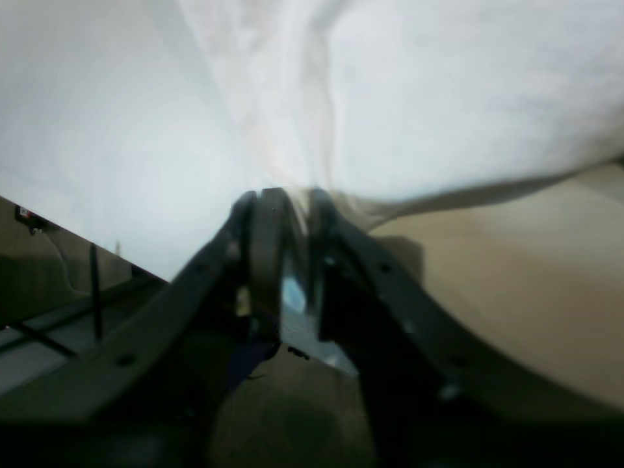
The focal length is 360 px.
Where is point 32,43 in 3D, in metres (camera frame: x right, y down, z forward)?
(-0.137, -0.093, 0.173)

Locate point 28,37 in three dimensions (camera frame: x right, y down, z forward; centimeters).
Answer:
(-13.9, -9.6, 17.4)

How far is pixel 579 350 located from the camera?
0.129 m

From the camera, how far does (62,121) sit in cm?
17.4

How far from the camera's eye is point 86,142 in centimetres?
17.1

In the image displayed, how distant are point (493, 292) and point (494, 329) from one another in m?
0.014

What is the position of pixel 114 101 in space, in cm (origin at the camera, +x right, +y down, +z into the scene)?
(-8.9, -6.0, 16.1)

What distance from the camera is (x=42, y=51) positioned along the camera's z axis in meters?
0.172

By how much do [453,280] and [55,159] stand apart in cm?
19.6

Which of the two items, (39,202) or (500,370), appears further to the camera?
(39,202)

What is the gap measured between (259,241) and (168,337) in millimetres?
36

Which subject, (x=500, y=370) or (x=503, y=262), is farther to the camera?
(x=503, y=262)

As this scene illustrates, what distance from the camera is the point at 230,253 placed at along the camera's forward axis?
0.086 metres

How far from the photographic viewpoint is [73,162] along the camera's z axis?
176 mm

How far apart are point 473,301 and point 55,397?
0.131m

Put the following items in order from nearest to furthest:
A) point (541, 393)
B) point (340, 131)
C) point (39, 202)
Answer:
point (541, 393) < point (340, 131) < point (39, 202)

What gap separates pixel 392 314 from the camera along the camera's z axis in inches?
2.66

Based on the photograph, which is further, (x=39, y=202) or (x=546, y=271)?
(x=39, y=202)

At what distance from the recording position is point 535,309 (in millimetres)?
132

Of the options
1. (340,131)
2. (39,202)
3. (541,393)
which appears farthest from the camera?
(39,202)

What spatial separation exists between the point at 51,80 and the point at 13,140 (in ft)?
0.139

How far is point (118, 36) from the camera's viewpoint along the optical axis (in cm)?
15.7
